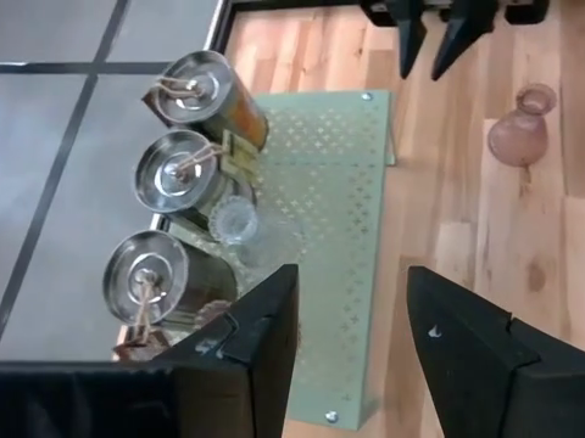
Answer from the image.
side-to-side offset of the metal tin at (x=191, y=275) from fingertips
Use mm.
Probably 109mm left.
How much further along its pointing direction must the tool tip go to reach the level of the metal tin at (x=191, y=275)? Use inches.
6.8in more.
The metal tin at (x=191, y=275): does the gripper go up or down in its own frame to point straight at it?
The gripper should go down.
